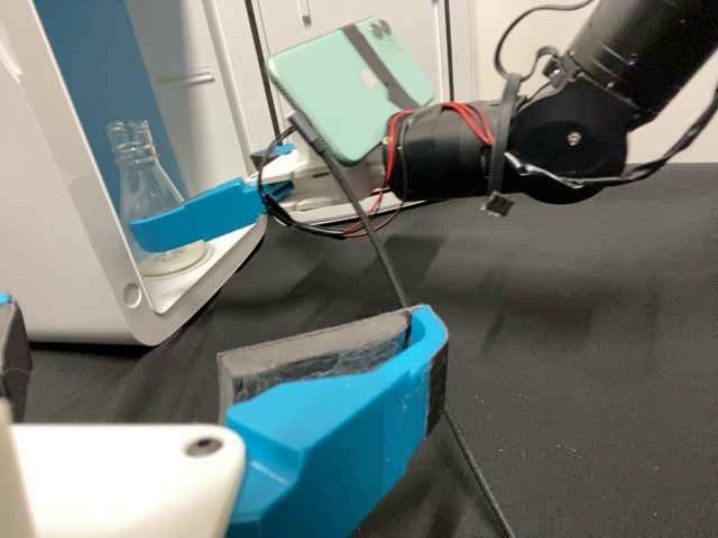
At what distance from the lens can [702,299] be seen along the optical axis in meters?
0.373

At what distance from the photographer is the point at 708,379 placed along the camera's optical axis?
303 mm

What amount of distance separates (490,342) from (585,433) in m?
0.095

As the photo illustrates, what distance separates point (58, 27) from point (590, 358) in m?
0.487

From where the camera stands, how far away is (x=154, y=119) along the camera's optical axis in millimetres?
532

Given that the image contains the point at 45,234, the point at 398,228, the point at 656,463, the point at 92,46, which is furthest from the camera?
the point at 398,228

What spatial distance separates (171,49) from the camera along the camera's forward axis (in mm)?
506

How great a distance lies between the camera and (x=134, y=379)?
0.379m

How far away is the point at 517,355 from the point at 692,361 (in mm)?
103

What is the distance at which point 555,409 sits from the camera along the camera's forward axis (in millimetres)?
297

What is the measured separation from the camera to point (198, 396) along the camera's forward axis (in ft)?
1.151

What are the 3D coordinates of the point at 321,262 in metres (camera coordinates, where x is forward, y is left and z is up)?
(0.518, 0.036, 0.008)

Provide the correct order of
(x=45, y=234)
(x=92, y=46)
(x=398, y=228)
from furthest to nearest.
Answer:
(x=398, y=228)
(x=92, y=46)
(x=45, y=234)

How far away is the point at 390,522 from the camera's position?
24.6cm

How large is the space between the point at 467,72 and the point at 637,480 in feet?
1.488

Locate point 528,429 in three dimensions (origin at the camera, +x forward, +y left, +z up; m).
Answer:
(0.286, -0.097, -0.090)

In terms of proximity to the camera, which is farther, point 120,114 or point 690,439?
point 120,114

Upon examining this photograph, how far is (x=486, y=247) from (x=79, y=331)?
0.363m

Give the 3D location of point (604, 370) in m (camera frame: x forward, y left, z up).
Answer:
(0.321, -0.157, -0.063)

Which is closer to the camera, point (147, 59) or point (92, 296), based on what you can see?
point (92, 296)

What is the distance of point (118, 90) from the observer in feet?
1.592

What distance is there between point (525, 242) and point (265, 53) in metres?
0.325

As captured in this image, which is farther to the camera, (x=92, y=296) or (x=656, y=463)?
(x=92, y=296)
